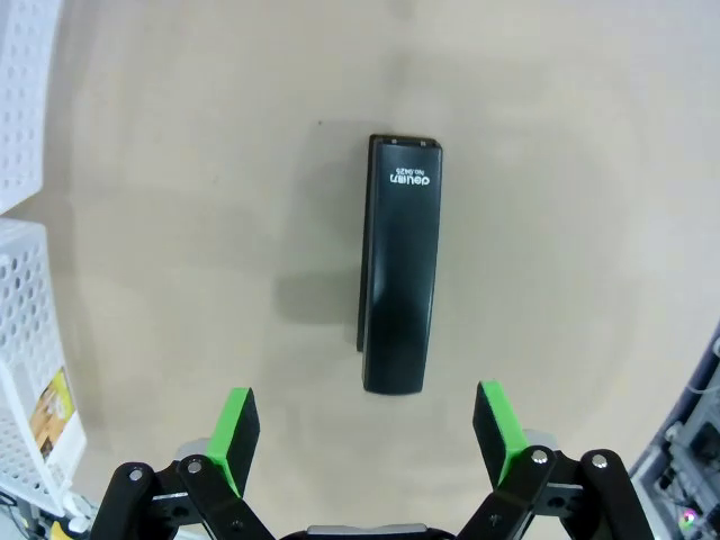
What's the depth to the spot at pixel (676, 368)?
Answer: 10.0 inches
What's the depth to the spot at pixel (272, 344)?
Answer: 9.2 inches
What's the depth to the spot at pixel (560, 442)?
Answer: 10.9 inches
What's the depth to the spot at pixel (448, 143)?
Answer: 7.6 inches
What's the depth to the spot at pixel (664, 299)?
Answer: 9.0 inches
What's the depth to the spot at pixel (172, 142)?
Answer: 7.4 inches
